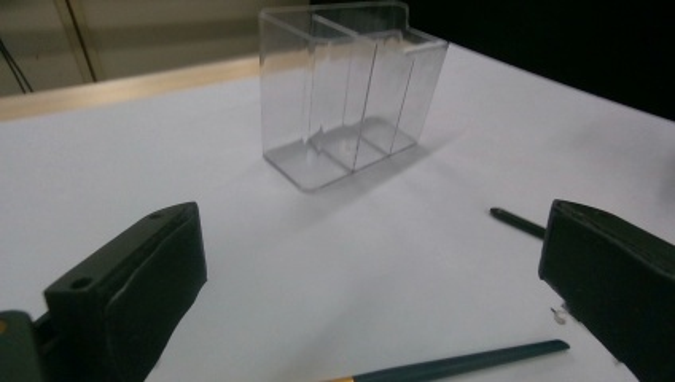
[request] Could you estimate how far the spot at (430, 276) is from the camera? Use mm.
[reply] 193 mm
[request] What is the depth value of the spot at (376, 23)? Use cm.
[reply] 26.5 cm
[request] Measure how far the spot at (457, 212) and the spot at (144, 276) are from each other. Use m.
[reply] 0.212 m
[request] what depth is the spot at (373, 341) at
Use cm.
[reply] 15.9 cm
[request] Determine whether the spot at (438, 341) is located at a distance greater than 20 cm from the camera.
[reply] no
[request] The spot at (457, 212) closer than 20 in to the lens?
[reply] yes
